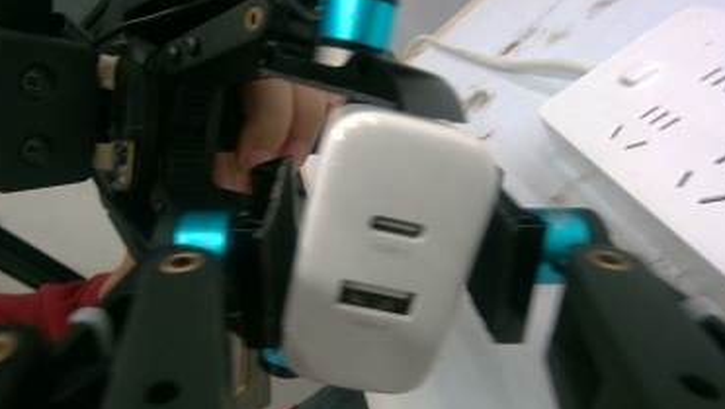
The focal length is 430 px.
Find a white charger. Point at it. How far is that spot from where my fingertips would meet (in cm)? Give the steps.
Where the fingertips would meet: at (371, 239), depth ~ 11.2 cm
White charger: at (399, 206), depth ~ 7.7 cm
Ahead = object depth - fingertip depth = 7.7 - 11.2 = -3.5 cm
Right of the fingertips ~ 0.2 cm
Down from the fingertips ~ -0.8 cm
Distance = sqrt(ahead**2 + right**2 + down**2) = sqrt((-3.5)**2 + 0.2**2 + (-0.8)**2) = 3.6 cm
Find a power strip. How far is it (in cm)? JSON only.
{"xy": [649, 120], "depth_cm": 18.0}
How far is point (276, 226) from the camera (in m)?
0.085
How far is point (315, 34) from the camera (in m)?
0.097
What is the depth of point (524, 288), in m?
0.086
